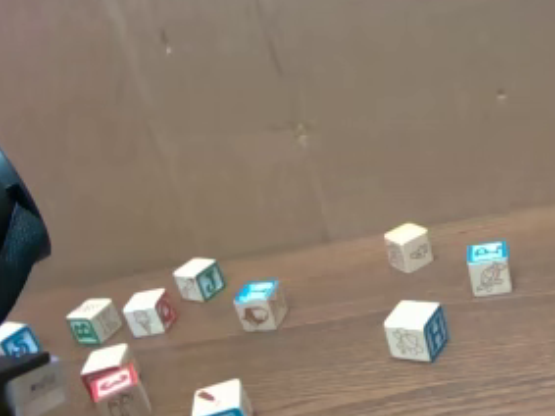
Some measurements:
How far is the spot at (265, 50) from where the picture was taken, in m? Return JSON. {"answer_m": 0.602}
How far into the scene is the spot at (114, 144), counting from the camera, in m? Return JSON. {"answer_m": 0.687}
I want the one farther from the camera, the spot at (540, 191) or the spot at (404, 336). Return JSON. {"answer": "spot at (540, 191)"}
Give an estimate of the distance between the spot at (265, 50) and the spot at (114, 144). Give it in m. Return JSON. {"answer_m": 0.193}
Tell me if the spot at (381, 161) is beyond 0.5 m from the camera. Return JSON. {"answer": true}
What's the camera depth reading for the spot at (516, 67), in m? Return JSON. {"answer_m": 0.543}
